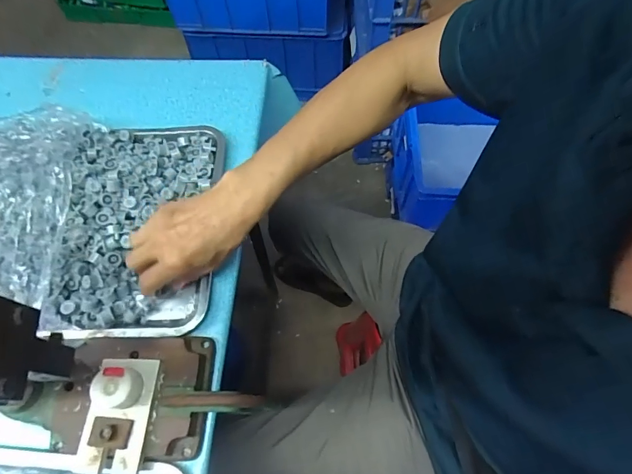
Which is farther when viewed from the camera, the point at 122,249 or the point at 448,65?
the point at 122,249

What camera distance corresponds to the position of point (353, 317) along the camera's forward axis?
120.1 cm

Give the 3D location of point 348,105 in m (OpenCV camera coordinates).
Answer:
(0.034, -0.138, 0.409)

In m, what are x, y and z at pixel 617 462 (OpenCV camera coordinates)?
(0.160, 0.120, 0.207)

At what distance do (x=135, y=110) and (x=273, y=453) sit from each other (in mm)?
526

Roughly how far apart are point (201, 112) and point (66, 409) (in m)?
0.400

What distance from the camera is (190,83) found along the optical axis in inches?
23.23

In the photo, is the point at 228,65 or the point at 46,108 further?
the point at 228,65

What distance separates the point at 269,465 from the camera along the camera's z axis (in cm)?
52.2

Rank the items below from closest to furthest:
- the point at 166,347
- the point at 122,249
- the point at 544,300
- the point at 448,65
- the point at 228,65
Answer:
the point at 544,300 → the point at 448,65 → the point at 166,347 → the point at 122,249 → the point at 228,65

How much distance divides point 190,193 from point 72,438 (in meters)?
0.287

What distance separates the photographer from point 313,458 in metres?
0.519

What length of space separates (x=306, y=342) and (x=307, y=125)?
2.876ft

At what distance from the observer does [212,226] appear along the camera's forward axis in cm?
38.3

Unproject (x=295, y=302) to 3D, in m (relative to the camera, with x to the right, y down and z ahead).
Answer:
(-0.062, 0.200, 1.202)

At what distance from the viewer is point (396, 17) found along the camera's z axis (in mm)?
930

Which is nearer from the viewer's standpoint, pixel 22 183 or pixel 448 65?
pixel 448 65

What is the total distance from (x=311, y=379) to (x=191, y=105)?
853 mm

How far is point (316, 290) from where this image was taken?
1148 millimetres

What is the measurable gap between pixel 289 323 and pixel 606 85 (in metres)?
1.049

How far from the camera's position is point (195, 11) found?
4.056 feet

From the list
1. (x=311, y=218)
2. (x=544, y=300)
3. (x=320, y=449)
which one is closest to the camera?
(x=544, y=300)

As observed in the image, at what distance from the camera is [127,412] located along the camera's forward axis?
36.7 cm
